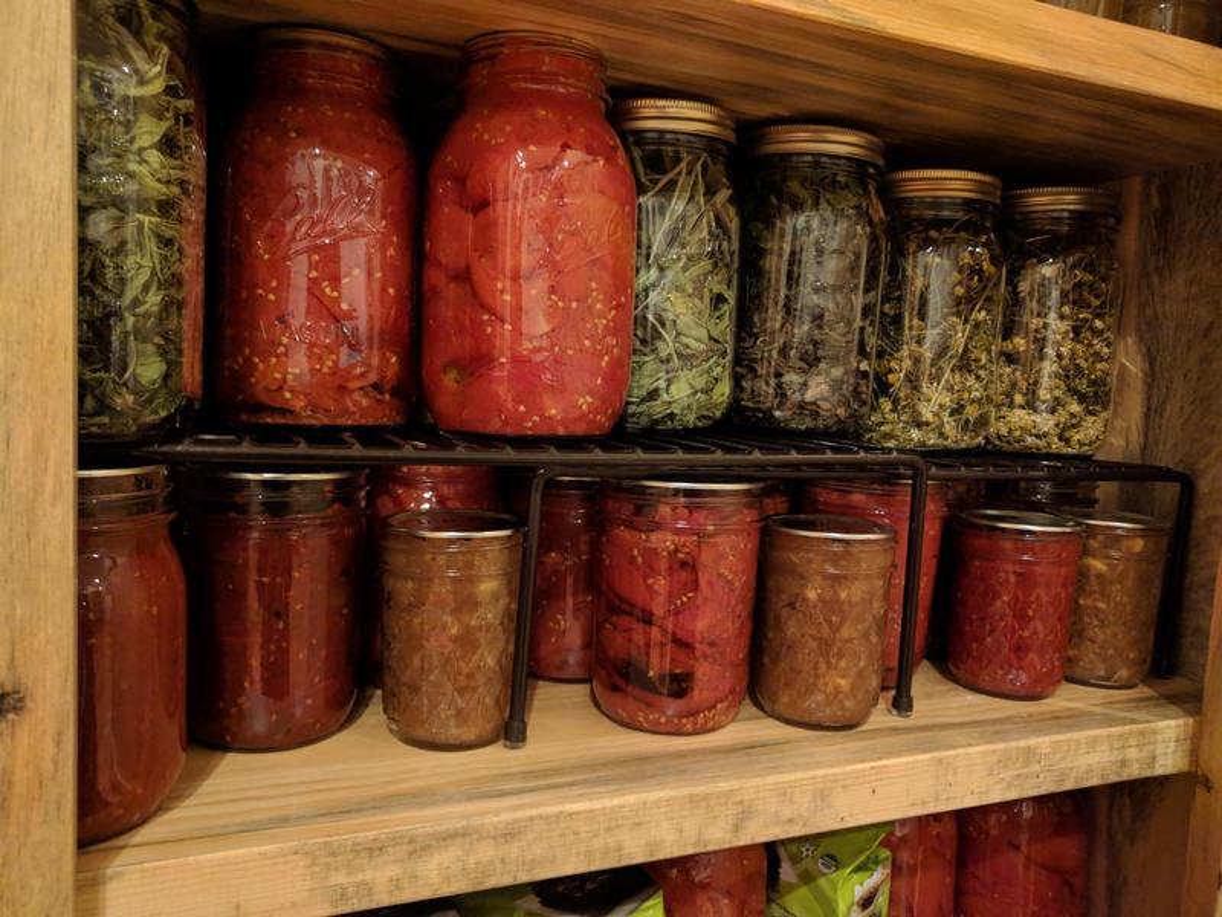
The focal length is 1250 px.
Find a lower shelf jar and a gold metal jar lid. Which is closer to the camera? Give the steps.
Lower shelf jar: at (126, 651), depth ≈ 55.2 cm
Gold metal jar lid: at (814, 141), depth ≈ 76.7 cm
Comparison: 55.2 < 76.7
Answer: lower shelf jar
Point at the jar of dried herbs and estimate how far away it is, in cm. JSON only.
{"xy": [680, 263], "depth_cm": 73.9}
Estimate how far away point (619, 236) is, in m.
0.69
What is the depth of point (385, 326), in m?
0.68
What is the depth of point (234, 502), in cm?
62.4
